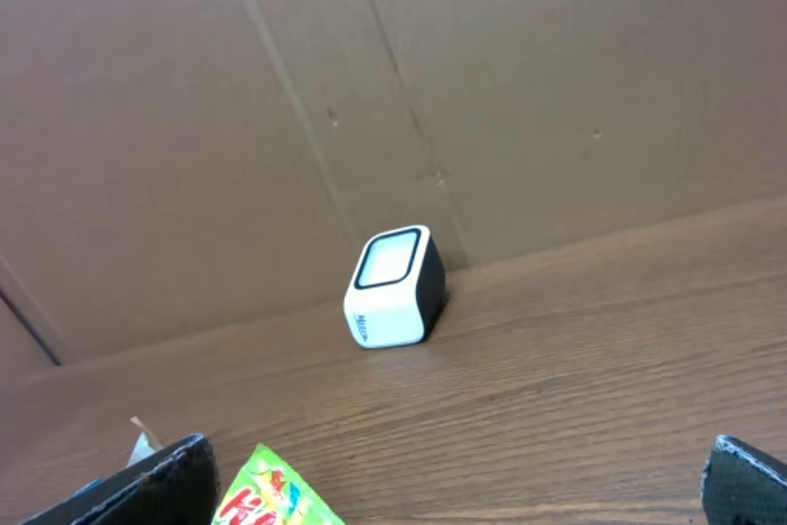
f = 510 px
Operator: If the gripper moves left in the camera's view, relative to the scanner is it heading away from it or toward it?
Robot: toward it
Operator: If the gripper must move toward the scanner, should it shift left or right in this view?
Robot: left
